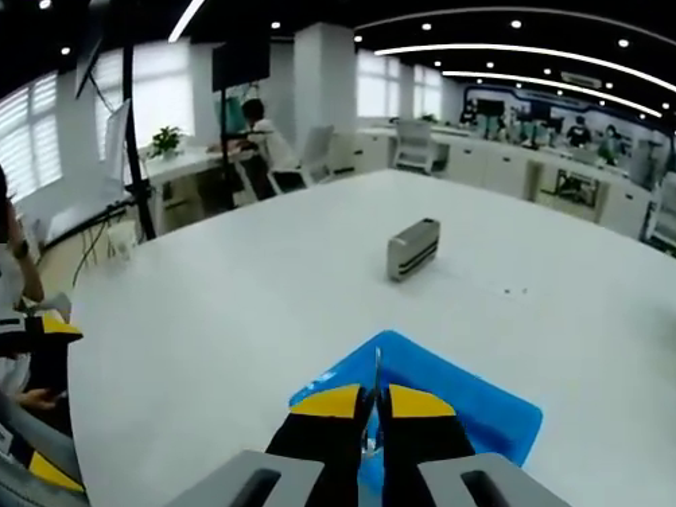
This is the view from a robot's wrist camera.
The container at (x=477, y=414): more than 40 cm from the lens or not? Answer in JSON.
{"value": false}
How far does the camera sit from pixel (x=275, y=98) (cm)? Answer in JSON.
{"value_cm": 431.8}
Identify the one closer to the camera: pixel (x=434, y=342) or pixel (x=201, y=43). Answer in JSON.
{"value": "pixel (x=434, y=342)"}
